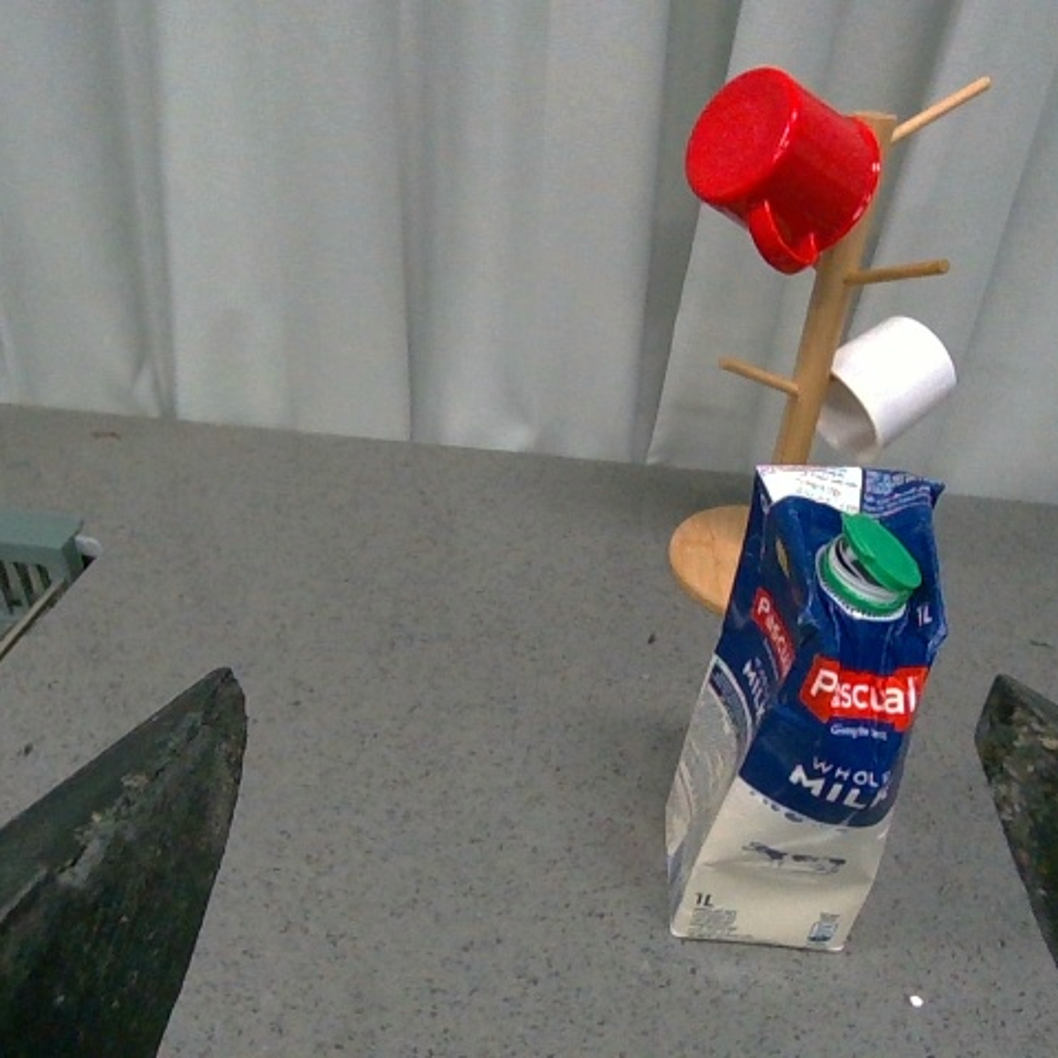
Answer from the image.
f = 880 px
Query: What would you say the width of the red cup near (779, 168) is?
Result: 0.091 m wide.
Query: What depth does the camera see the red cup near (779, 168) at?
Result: Roughly 0.397 m.
